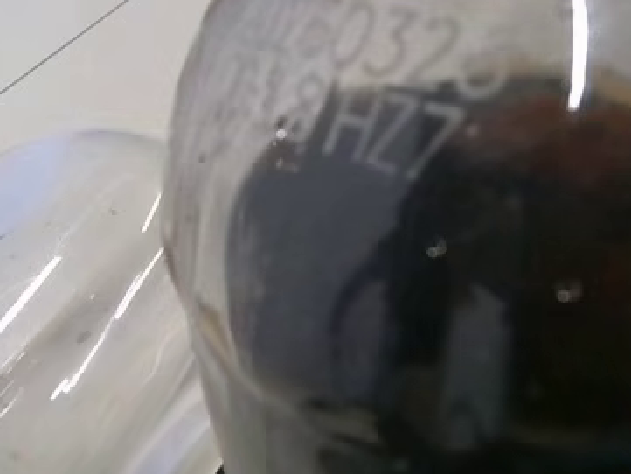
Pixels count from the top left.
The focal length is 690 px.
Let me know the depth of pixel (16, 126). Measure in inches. around 11 inches
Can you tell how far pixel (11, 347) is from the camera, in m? around 0.19 metres
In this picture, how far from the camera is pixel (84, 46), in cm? around 32 centimetres
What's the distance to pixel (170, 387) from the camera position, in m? around 0.17 metres
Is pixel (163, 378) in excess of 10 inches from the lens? no
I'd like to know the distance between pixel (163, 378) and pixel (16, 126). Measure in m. around 0.15 metres
